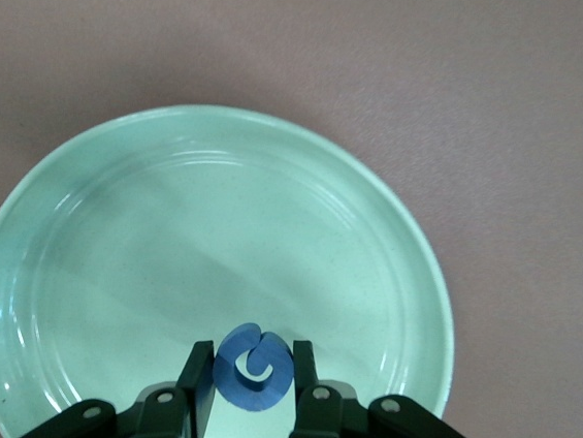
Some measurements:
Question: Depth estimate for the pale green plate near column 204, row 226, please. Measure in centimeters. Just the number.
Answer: 17.2

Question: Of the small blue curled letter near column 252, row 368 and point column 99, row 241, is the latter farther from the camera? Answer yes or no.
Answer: yes

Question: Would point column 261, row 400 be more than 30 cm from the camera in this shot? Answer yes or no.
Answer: no

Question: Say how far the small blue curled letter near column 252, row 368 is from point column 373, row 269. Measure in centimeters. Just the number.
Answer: 6.5

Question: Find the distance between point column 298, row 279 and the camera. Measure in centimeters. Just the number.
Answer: 17.5

